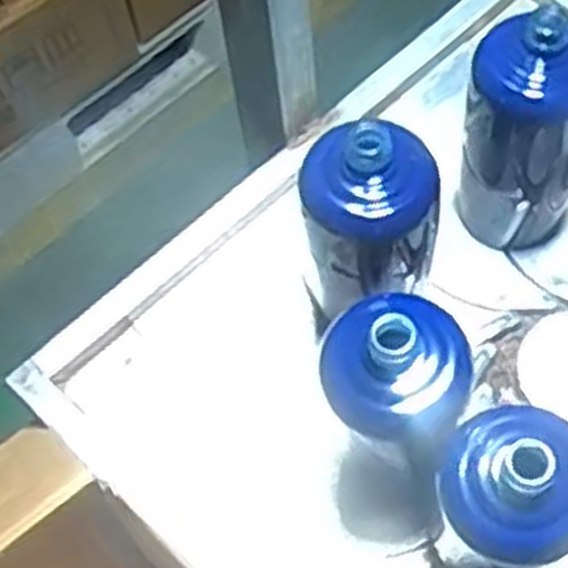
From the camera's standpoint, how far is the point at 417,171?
1.868 feet

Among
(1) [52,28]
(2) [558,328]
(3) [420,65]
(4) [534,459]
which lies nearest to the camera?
(4) [534,459]

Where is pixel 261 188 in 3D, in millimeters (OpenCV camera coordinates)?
(-16, -71, 759)

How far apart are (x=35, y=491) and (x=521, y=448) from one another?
0.942ft

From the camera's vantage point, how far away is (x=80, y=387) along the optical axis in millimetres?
716

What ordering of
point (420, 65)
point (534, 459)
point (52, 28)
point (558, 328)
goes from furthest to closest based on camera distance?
point (52, 28)
point (420, 65)
point (558, 328)
point (534, 459)

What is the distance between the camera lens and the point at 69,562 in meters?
0.69

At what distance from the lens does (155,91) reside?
1.64m

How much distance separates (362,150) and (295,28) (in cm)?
18.2

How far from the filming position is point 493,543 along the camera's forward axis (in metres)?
0.48

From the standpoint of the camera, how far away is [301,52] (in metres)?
0.72

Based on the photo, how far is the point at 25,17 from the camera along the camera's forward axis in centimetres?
132.6

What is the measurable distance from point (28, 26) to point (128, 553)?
2.782ft

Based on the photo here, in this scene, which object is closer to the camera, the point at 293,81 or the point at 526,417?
the point at 526,417

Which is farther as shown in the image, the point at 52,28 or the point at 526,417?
the point at 52,28

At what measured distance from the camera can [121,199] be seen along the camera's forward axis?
156.9cm

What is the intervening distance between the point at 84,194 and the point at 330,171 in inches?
44.82

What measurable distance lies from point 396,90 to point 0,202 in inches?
33.31

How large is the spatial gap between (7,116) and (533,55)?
95.5 cm

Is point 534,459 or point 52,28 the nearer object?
point 534,459

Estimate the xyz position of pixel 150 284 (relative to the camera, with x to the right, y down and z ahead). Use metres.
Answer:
(-0.096, 0.001, 0.736)

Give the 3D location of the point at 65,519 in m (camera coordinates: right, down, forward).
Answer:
(-0.144, 0.157, 0.669)

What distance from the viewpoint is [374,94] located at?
0.80 metres
